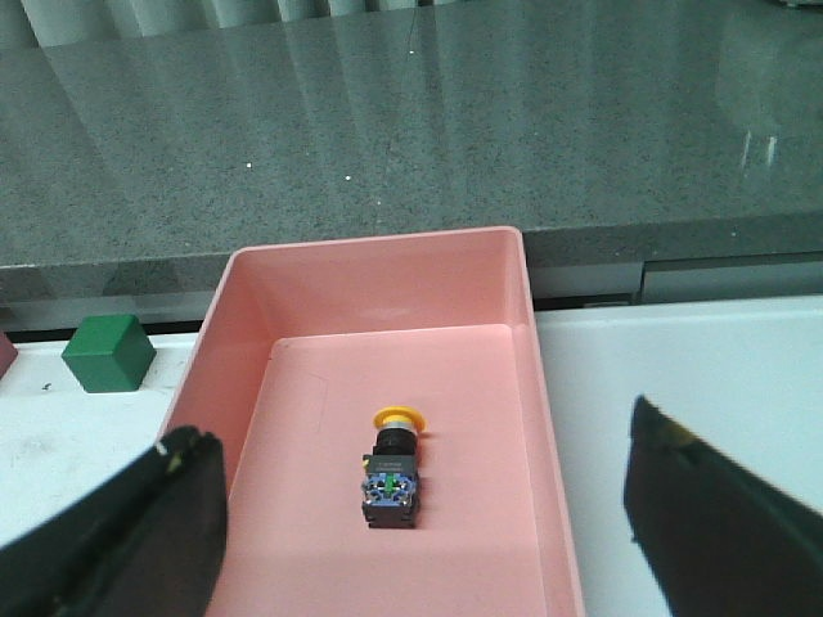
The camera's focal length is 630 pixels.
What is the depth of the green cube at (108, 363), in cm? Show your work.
True size ≈ 6.7 cm
Edges: (107, 315), (110, 391)
Size in the image = √((110 - 107)² + (391 - 315)²) = 76 px
Depth = focal length · true size / size in the image = 630 · 6.7 / 76 = 55.5 cm
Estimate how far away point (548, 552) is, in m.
0.364
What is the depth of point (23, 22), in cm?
110.6
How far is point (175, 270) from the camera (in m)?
0.560
